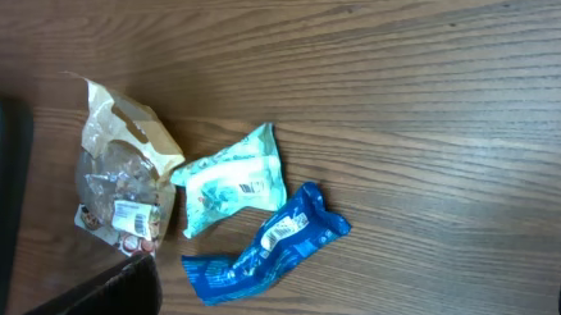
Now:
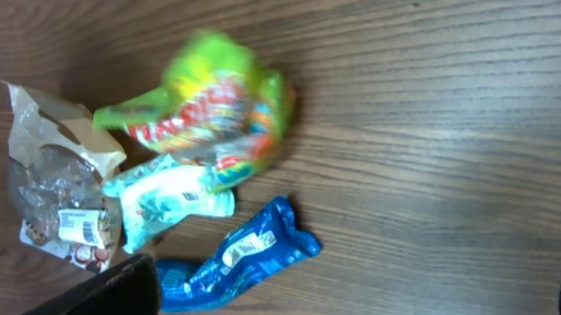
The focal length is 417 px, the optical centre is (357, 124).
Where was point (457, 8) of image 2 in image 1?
[491, 29]
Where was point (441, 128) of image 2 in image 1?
[472, 136]
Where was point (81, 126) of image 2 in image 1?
[144, 122]
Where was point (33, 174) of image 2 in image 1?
[98, 165]
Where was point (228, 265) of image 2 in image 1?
[267, 249]
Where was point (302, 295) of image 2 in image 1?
[335, 289]
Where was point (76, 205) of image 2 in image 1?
[131, 198]
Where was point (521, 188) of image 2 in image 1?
[547, 194]
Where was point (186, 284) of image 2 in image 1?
[229, 271]
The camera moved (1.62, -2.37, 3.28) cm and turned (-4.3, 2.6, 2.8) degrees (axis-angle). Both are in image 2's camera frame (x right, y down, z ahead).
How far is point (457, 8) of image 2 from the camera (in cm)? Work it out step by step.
In image 1: (491, 29)
Lens distortion: small
Without the rotation = (491, 29) rotated by (4.3, -2.6, -2.8) degrees = (467, -9)
Parallax in y = -9 - 8 = -17 px
Pixels from centre = -9 - 124 = -133 px
Depth = (focal length * move down - pixels from centre * move ahead) / parallax = (417 * (-2.37) - (-133) * 3.28) / (-17) = (-988.29 - (-436.24)) / (-17) = -552.05 / (-17) = 32.5 cm
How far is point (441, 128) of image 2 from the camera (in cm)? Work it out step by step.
In image 1: (472, 136)
Lens distortion: small
Without the rotation = (472, 136) rotated by (4.3, -2.6, -2.8) degrees = (452, 100)
Parallax in y = 100 - 128 = -28 px
Pixels from centre = 100 - 124 = -24 px
Depth = (focal length * move down - pixels from centre * move ahead) / parallax = (417 * (-2.37) - (-24) * 3.28) / (-28) = (-988.29 - (-78.72)) / (-28) = -909.57 / (-28) = 32.5 cm
